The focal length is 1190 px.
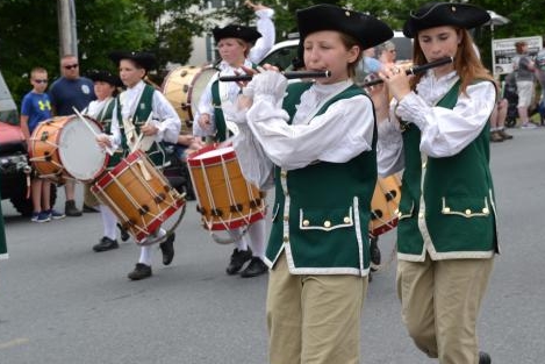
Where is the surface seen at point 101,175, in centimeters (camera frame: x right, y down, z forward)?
(-140, -6, 975)

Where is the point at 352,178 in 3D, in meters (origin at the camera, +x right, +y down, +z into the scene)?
(0.30, -0.01, 4.39)

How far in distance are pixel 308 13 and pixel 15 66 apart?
69.8ft

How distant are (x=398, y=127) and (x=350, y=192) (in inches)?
27.7

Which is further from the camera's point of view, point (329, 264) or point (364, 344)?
point (364, 344)

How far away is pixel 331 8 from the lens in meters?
4.40

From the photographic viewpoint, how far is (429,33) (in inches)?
196

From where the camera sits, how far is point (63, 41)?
22.3 metres

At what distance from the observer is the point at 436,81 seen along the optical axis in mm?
5055

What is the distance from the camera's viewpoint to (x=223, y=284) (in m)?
9.32

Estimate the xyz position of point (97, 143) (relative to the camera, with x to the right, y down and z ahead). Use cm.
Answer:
(-151, -33, 1023)

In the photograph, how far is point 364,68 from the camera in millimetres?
5000

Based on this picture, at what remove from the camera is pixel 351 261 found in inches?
170

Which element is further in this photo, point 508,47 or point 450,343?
point 508,47

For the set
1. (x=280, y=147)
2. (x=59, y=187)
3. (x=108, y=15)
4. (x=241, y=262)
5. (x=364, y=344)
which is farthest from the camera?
(x=108, y=15)

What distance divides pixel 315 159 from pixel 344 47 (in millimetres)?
452

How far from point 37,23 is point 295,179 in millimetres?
21329

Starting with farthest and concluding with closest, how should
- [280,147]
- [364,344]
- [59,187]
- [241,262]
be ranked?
1. [59,187]
2. [241,262]
3. [364,344]
4. [280,147]

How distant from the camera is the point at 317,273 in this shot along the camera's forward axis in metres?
4.28

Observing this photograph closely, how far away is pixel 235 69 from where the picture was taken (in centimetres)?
912

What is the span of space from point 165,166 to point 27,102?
4857 mm

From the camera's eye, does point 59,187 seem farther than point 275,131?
Yes

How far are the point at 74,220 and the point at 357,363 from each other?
10.4m
